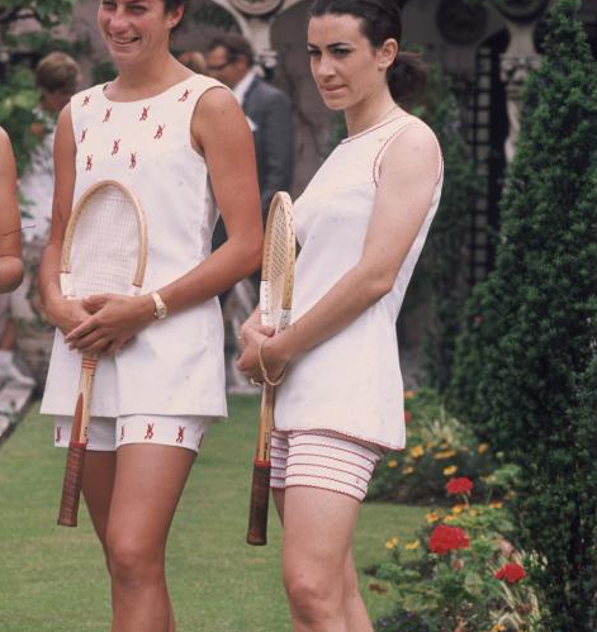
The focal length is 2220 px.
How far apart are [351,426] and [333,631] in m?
0.44

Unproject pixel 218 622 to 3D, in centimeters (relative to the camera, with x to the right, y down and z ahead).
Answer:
(-28, 106, 763)

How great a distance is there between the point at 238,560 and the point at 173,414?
4041 mm

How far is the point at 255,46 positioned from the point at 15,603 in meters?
9.40

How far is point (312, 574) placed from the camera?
4734 millimetres

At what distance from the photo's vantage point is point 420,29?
20.6 m

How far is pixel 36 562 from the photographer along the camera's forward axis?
29.0ft

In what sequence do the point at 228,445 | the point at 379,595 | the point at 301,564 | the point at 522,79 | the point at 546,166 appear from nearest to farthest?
the point at 301,564
the point at 546,166
the point at 379,595
the point at 228,445
the point at 522,79

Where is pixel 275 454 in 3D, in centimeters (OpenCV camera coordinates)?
(-5, 31, 497)

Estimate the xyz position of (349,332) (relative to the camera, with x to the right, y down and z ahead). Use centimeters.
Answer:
(11, 4, 483)

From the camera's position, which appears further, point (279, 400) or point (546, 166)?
point (546, 166)

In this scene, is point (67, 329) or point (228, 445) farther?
point (228, 445)

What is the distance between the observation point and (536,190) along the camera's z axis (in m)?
6.56

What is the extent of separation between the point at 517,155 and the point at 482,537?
1273 mm

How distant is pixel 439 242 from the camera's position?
14.6 meters

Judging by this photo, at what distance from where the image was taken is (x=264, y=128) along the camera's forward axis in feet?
40.9

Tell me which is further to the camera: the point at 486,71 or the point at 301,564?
the point at 486,71

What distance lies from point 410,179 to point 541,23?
1307cm

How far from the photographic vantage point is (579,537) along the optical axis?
20.5ft

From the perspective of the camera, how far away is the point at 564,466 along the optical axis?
20.3 feet

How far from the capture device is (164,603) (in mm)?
5114

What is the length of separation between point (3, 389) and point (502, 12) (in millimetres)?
4989

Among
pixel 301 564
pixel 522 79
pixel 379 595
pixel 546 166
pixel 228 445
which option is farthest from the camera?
pixel 522 79
